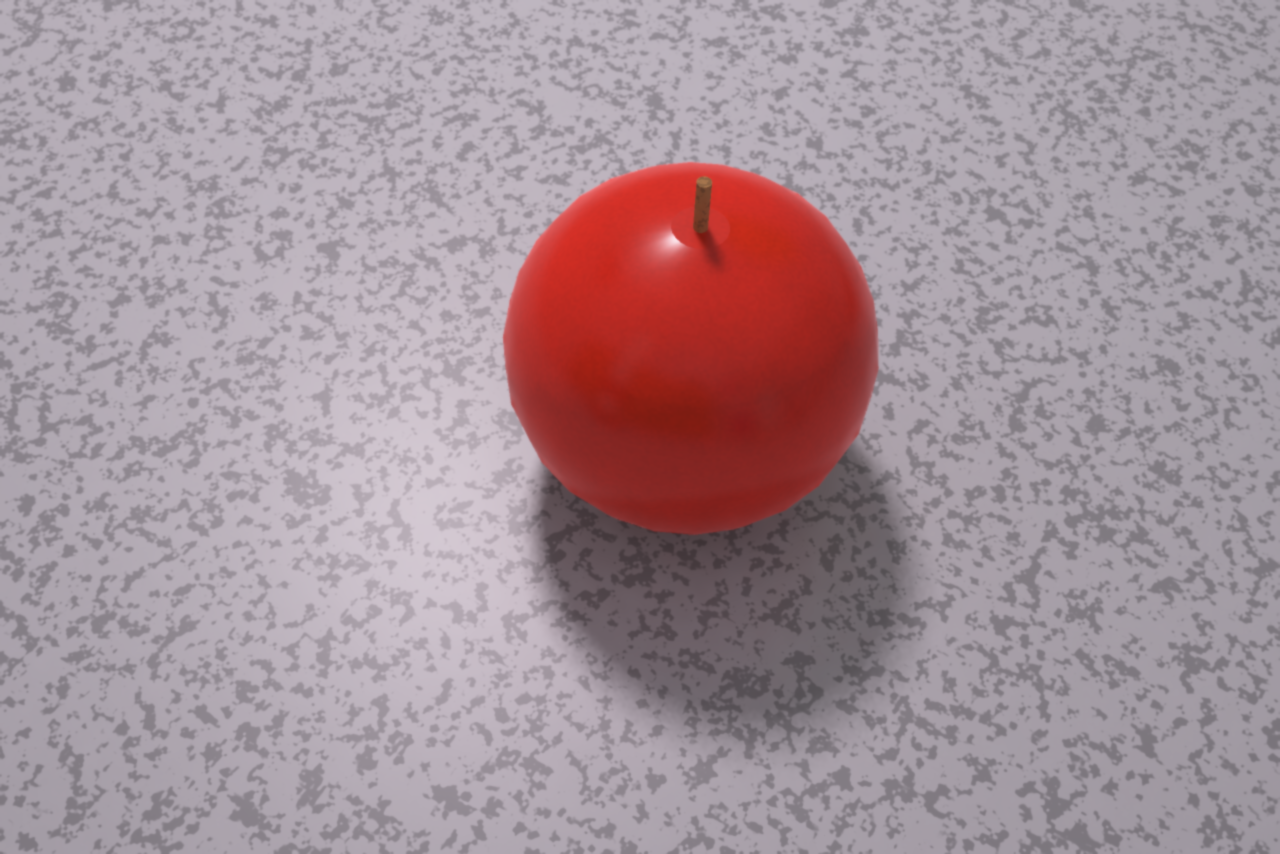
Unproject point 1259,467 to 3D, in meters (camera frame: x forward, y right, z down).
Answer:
(0.280, 0.124, 0.008)

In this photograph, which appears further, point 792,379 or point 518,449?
point 518,449

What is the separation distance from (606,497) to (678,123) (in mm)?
130

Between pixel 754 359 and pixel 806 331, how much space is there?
1.1 centimetres

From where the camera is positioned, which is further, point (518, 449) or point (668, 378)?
point (518, 449)

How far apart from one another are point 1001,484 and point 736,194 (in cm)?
8.5

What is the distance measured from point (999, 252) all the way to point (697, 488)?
0.120 meters

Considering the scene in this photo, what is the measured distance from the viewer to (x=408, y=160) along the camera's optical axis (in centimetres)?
32.7

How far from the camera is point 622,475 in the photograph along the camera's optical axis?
0.232 m

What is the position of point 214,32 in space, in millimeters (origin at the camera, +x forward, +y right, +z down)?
(352, -107, -99)

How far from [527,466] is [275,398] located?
54 millimetres

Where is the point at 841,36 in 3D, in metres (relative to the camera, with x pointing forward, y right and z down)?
(0.357, 0.052, -0.100)

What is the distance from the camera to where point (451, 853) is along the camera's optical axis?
0.230 metres

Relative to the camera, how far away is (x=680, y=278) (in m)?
0.224

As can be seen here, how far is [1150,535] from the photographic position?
270 millimetres

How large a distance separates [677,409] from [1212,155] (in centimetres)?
18.3

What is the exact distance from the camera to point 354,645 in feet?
0.827

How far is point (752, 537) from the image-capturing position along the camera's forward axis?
268 mm

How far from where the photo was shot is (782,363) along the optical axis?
22.4 centimetres

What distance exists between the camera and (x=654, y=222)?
23.1 cm
